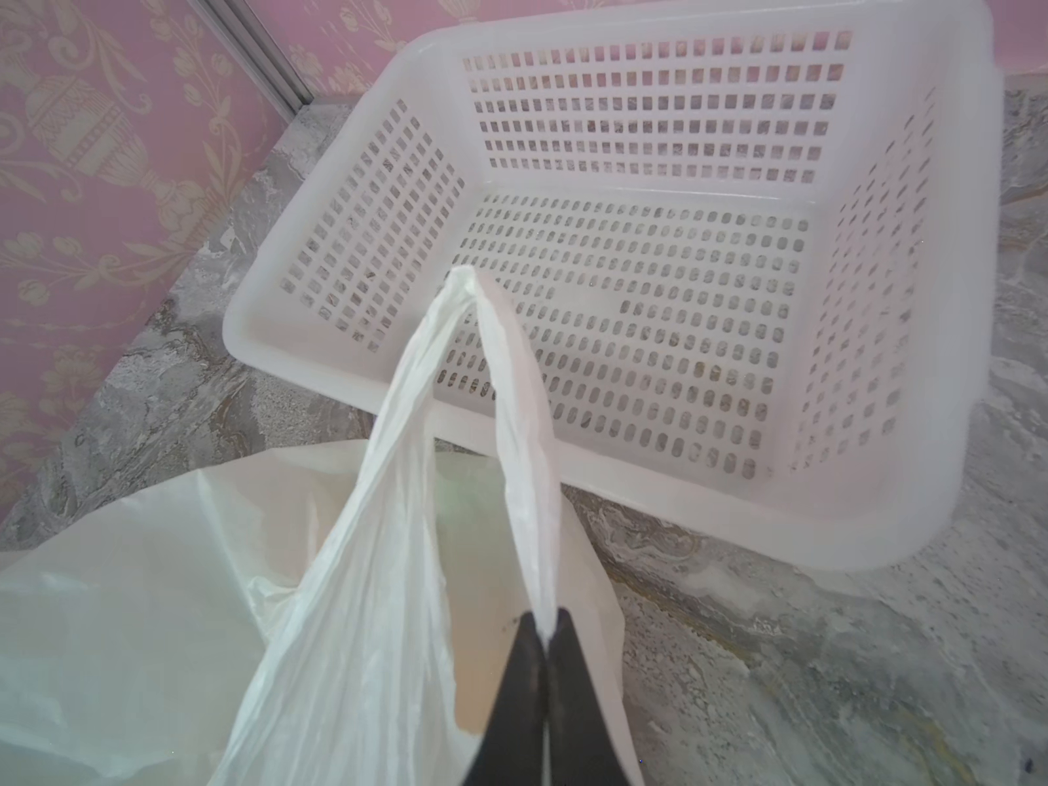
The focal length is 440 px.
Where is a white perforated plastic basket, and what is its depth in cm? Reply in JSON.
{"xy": [713, 178], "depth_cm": 31.3}
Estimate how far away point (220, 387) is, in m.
0.40
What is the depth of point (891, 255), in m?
0.19
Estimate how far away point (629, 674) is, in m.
0.22
